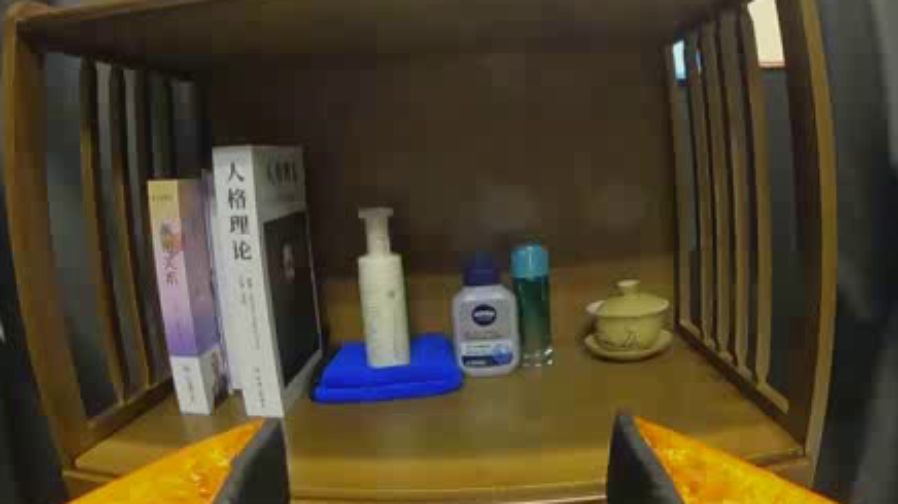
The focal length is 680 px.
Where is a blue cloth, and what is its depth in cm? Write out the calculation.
Pixel: (429, 375)
Edge pixels: (319, 378), (456, 360)
Span in the image = sqrt((456 - 319)^2 + (378 - 360)^2) = 138 px
Physical span ≈ 12.6 cm
Depth = focal length * physical span / span in the image = 680 * 12.6 / 138 = 62.1 cm
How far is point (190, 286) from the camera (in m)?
0.526
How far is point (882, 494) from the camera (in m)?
0.869
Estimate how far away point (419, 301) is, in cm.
73.1
